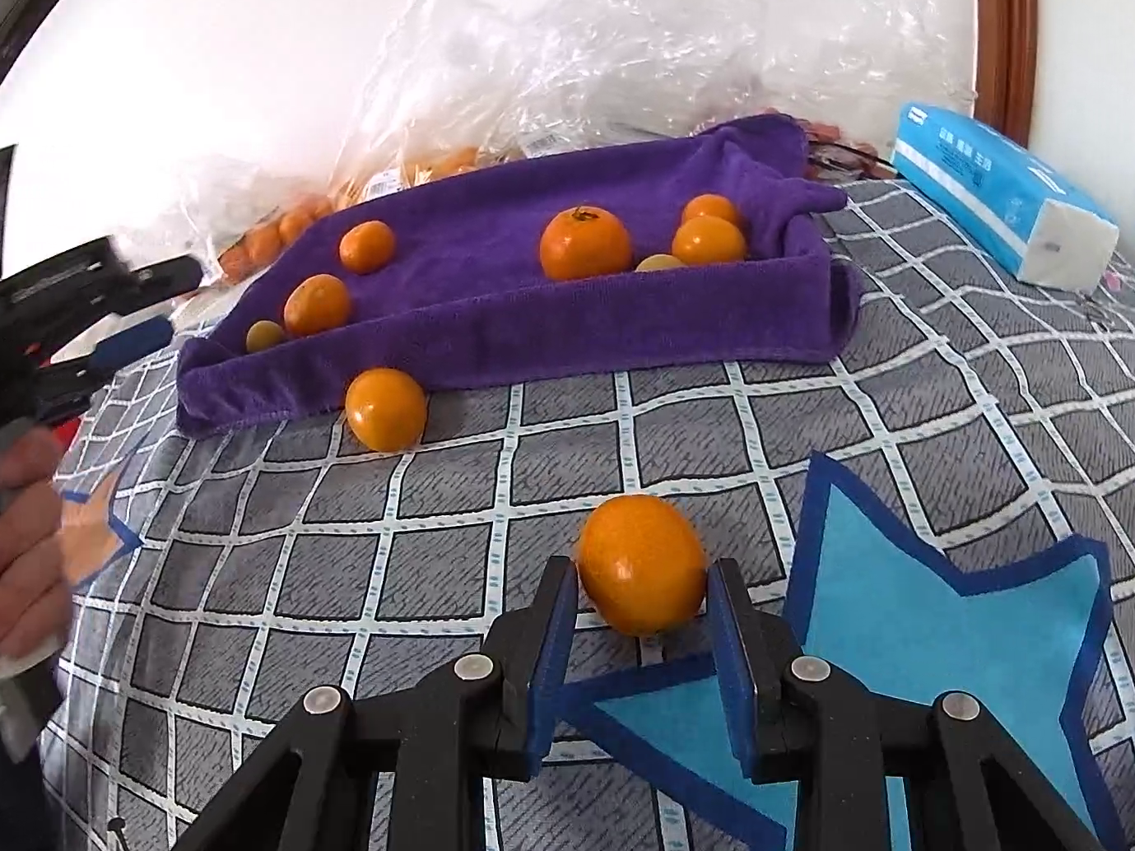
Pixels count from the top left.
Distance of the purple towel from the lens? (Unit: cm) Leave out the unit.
18.1
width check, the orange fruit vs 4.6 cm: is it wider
Nope.
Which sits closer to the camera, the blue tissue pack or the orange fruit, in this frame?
orange fruit
